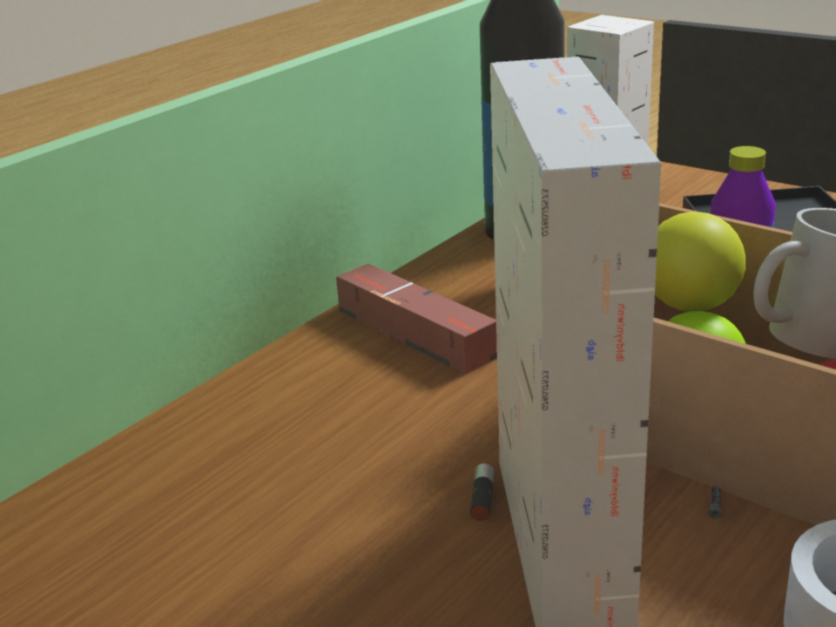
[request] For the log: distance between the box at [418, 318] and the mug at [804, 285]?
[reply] 13.3 inches
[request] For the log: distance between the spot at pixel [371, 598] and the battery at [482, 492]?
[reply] 4.7 inches
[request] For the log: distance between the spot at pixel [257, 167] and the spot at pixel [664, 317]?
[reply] 16.1 inches
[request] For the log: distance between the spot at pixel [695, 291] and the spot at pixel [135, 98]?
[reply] 178.1 inches
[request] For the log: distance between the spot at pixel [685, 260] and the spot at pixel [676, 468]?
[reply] 6.4 inches
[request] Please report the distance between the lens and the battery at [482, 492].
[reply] 30.7 inches
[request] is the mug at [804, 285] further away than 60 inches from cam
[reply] No
